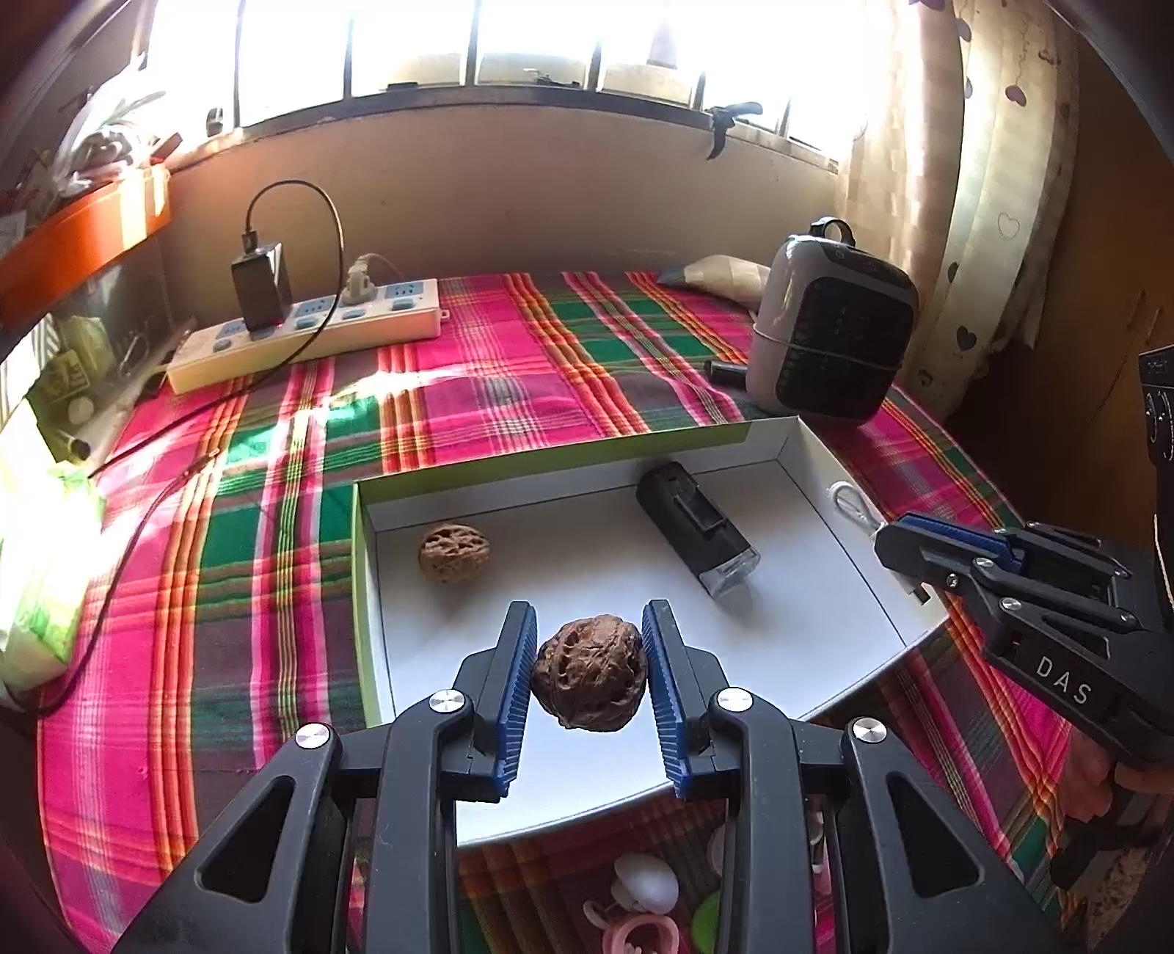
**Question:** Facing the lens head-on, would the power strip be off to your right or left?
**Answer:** right

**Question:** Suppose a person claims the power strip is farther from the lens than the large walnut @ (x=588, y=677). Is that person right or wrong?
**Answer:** right

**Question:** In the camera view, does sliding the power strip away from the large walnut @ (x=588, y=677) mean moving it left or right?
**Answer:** left

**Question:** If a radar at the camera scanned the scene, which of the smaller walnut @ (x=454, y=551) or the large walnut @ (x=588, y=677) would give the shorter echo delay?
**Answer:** the large walnut

